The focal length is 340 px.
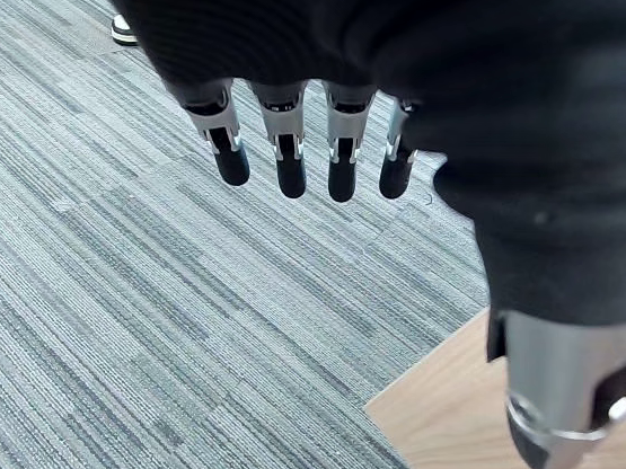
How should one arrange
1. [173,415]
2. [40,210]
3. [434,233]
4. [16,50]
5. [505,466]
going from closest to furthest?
[505,466]
[173,415]
[40,210]
[434,233]
[16,50]

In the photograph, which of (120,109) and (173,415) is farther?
(120,109)

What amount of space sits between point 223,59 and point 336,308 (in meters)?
0.607

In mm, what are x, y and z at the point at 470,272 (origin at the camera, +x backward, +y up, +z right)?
(-770, -88, 368)

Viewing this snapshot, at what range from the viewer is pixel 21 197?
2.206ft

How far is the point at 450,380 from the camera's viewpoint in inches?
12.20

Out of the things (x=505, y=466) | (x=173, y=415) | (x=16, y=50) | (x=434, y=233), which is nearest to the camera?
(x=505, y=466)

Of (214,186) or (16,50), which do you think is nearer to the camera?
(214,186)

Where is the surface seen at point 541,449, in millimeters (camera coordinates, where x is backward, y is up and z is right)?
(-64, -43, 46)

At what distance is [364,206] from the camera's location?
2.753 feet

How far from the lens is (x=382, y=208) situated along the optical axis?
848 mm

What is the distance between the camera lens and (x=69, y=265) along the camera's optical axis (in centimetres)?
60.2

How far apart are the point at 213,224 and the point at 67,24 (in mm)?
876

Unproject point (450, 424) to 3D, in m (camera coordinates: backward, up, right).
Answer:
(-0.333, -0.197, 0.142)

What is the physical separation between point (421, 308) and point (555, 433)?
2.154 ft

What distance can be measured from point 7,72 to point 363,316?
1045 millimetres

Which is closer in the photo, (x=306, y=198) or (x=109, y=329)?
(x=109, y=329)

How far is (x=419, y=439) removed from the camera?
390 mm

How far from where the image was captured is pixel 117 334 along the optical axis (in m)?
0.542

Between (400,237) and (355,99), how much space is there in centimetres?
72.2

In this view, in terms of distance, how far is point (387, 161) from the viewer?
0.507 feet

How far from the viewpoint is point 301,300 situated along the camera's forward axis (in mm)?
643

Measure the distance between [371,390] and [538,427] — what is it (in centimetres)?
54.8
